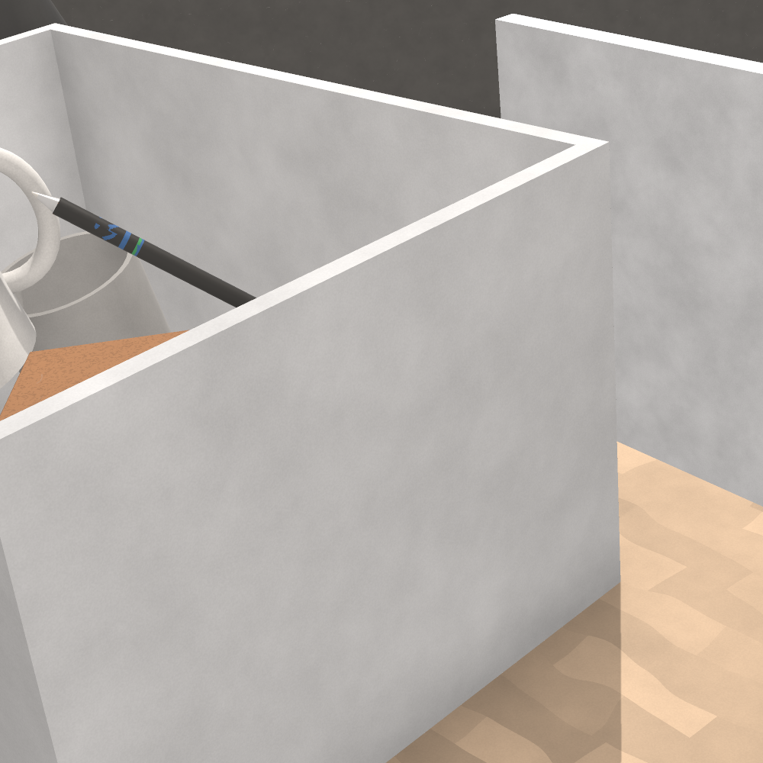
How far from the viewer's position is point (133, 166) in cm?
87.0

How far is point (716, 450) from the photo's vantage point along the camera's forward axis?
4.033ft

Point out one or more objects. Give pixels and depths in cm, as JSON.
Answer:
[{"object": "pen", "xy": [144, 250], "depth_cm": 67.5}]

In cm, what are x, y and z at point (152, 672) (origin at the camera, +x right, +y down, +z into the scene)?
(-7.8, 10.0, 52.4)

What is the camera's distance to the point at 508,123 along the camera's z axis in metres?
0.66

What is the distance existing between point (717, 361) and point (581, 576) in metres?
0.53

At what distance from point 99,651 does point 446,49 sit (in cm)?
357.9

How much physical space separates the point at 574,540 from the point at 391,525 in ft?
0.42

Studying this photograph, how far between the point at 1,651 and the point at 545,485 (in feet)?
0.84

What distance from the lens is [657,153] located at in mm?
1159

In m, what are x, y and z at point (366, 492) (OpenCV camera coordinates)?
(-0.006, 0.042, 0.578)

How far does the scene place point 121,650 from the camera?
1.676 feet

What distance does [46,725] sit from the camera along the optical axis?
19.59 inches

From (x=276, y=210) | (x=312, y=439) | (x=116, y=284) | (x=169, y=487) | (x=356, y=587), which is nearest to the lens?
(x=169, y=487)

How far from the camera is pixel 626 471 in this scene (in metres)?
0.81

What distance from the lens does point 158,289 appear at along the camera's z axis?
2.968 ft

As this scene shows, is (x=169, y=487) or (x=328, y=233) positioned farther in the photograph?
(x=328, y=233)

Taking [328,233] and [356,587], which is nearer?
[356,587]
